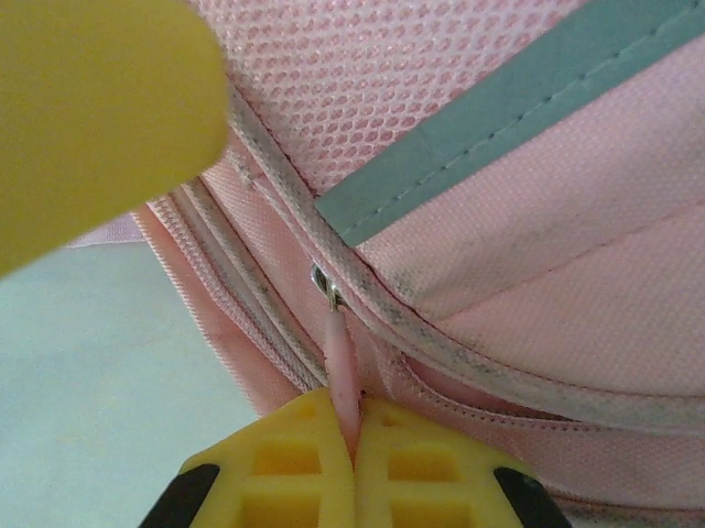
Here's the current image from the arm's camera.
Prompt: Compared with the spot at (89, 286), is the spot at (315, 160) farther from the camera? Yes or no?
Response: no

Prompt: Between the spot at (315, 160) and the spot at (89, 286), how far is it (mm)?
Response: It's about 179 millimeters.

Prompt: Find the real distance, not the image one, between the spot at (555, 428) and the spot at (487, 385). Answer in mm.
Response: Roughly 16 millimeters.

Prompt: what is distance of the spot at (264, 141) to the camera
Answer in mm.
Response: Maybe 61 millimeters.

